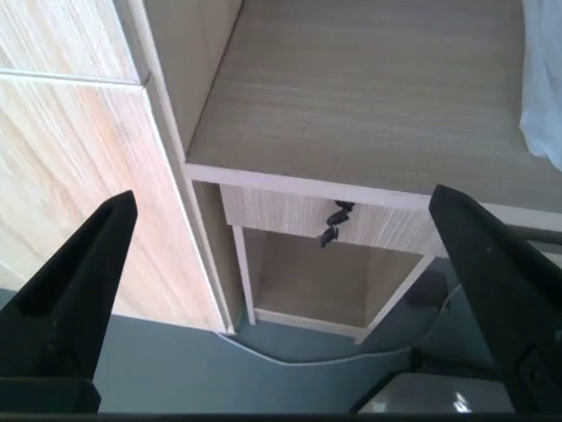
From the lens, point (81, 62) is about 11.1 in away.
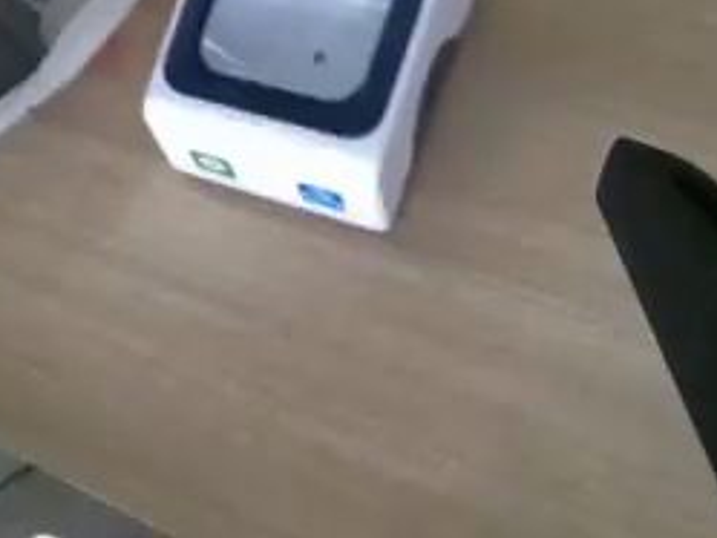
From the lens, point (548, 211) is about 14.8 in away.
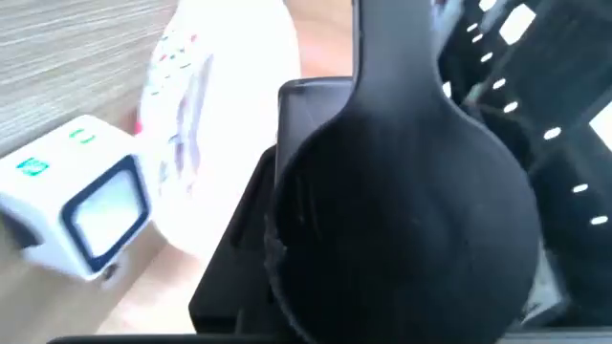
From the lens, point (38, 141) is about 9.8 in away.
